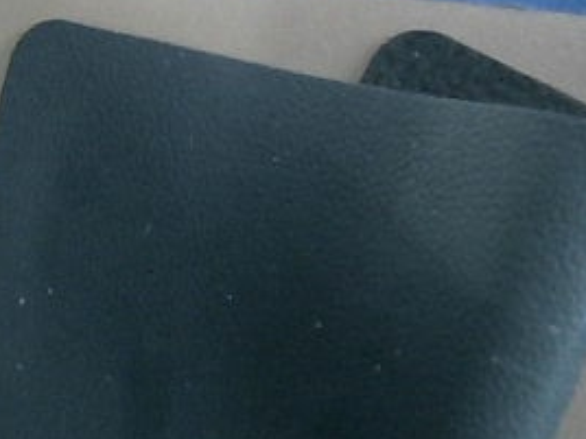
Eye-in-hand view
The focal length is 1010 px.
Judge whether the surface at (283, 188) lies more than 30 centimeters away from the camera.
a) No
b) Yes
Answer:
a
In three-dimensional space, how far apart are the surface at (460, 182) and the surface at (361, 40)?
a) 2.5 centimeters
b) 3.7 centimeters
c) 5.5 centimeters
d) 1.6 centimeters
Answer:
b
Quick check: how far is the surface at (322, 232) from the surface at (211, 90)?
a) 3.9 centimeters
b) 6.5 centimeters
c) 10.8 centimeters
Answer:
a
I'd like the distance from the camera to the surface at (5, 315).
a) 22.3 centimeters
b) 44.7 centimeters
c) 89.3 centimeters
d) 11.2 centimeters
Answer:
a
Camera-to-surface at (283, 381) range?
a) 42.2 centimeters
b) 20.1 centimeters
Answer:
b
Find the distance between the surface at (283, 381) and the surface at (5, 315).
a) 2.0 centimeters
b) 6.6 centimeters
c) 3.7 centimeters
d) 1.1 centimeters
Answer:
b
Check whether the distance from the camera to the surface at (361, 40) exceeds 40 centimeters.
a) No
b) Yes
Answer:
a
